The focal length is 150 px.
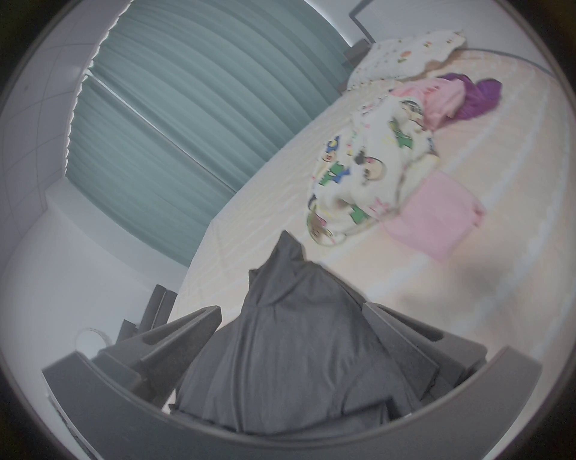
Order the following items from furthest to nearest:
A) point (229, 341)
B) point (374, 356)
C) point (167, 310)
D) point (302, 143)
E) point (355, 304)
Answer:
point (167, 310) > point (302, 143) > point (229, 341) > point (355, 304) > point (374, 356)

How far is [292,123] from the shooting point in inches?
46.12

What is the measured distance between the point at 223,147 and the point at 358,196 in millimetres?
1456

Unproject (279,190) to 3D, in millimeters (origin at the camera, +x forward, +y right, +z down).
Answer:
(529, -28, -137)

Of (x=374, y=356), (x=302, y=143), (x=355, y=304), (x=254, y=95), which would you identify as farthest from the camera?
(x=254, y=95)

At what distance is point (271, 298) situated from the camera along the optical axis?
0.804 feet

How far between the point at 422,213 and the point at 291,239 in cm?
21.7

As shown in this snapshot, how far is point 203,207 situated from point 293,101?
1.409 m

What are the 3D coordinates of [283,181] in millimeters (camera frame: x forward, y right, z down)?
(567, -17, -184)

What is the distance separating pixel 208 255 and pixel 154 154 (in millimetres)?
1361

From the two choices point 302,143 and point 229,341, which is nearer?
point 229,341

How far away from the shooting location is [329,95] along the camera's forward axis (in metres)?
1.045

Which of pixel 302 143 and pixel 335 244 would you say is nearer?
pixel 335 244

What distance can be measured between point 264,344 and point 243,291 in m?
0.149

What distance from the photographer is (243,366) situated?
0.650ft

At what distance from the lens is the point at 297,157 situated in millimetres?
613

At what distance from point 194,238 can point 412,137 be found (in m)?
2.305

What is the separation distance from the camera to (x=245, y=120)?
3.693ft

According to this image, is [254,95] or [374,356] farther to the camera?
[254,95]

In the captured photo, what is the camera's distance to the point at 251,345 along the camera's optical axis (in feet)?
0.714

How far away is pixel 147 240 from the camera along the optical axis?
1.807 m

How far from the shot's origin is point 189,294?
634 millimetres

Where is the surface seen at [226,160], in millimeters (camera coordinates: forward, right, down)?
(1323, -571, -652)
